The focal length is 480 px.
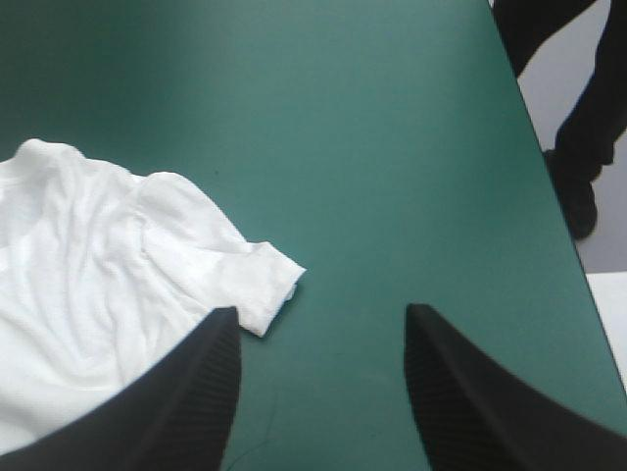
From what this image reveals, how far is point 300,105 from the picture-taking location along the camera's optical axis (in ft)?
1.737

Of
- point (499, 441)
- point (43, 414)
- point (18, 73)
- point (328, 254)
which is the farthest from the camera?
point (18, 73)

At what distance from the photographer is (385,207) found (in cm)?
46.9

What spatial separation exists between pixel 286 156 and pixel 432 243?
0.168 m

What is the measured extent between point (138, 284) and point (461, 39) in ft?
1.532

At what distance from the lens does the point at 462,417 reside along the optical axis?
0.081 m

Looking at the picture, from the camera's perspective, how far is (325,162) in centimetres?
49.3

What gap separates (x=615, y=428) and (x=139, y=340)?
38.0cm

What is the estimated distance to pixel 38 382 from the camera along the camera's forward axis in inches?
14.27

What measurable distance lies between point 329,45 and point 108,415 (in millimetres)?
558

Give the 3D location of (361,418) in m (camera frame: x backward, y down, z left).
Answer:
(-0.374, 0.158, -0.038)

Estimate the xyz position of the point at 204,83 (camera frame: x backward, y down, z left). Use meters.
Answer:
(-0.537, -0.142, 0.120)

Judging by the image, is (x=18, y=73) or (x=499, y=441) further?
(x=18, y=73)

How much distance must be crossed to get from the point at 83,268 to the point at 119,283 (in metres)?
0.034

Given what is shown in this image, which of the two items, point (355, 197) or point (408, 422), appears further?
point (355, 197)

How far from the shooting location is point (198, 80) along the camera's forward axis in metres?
0.539

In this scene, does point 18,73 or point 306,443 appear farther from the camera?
point 18,73

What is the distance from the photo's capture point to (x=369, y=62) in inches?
22.43

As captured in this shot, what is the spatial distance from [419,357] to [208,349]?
0.046 m

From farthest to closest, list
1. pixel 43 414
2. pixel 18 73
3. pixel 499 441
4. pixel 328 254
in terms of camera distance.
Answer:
pixel 18 73, pixel 328 254, pixel 43 414, pixel 499 441

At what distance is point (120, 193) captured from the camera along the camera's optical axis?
455 millimetres

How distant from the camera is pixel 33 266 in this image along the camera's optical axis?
41.4 cm

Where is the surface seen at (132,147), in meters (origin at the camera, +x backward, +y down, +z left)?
(-0.488, -0.065, 0.180)
